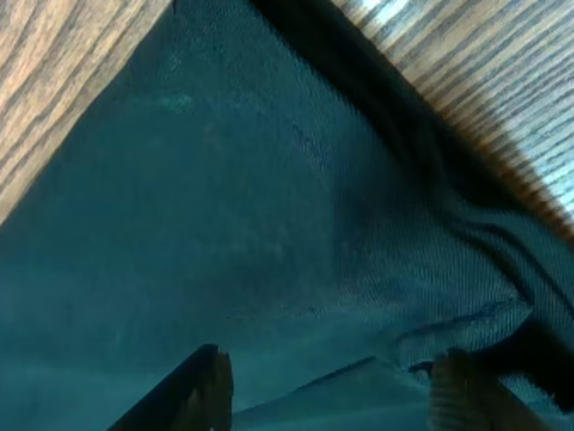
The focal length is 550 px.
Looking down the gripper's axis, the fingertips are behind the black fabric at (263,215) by 6.6 centimeters.
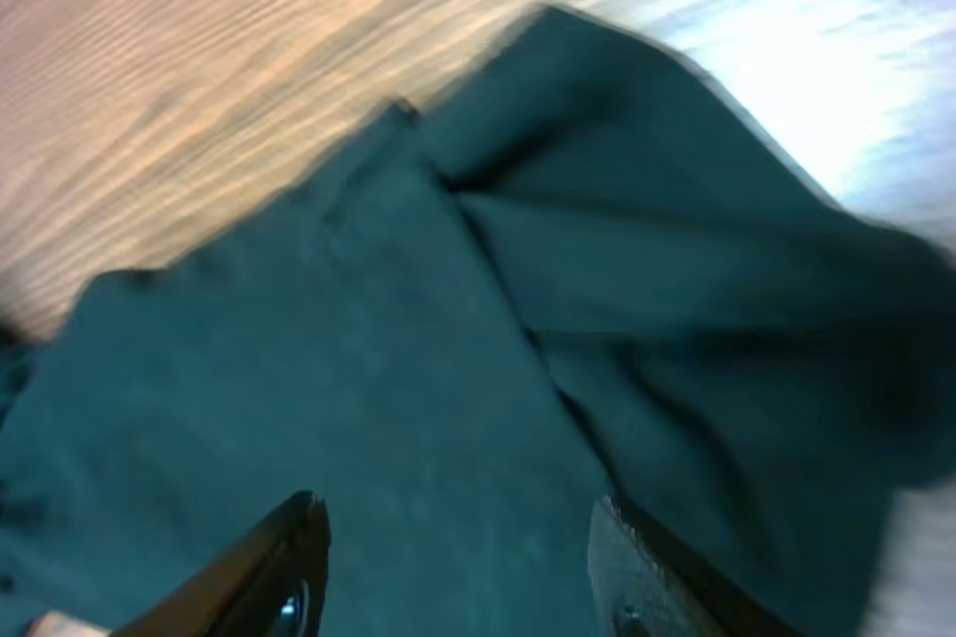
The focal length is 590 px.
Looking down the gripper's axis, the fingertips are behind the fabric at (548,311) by 8.2 centimeters.
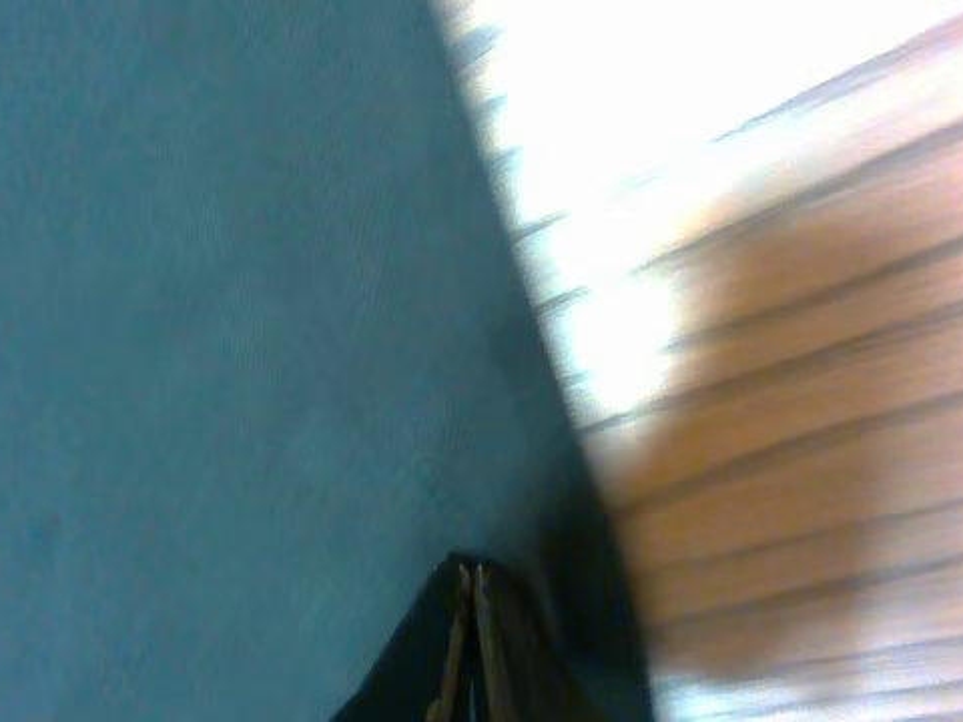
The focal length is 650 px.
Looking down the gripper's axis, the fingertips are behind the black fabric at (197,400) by 2.3 centimeters.
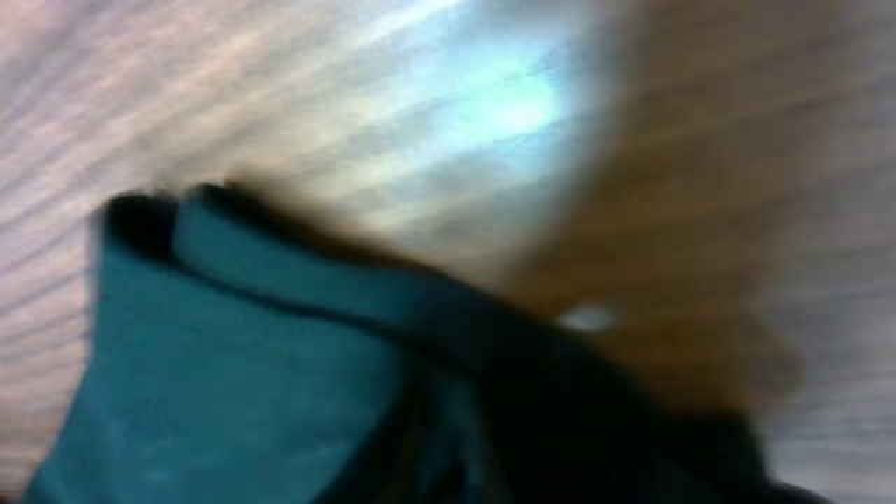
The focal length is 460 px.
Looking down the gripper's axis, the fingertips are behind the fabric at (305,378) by 0.8 centimeters.
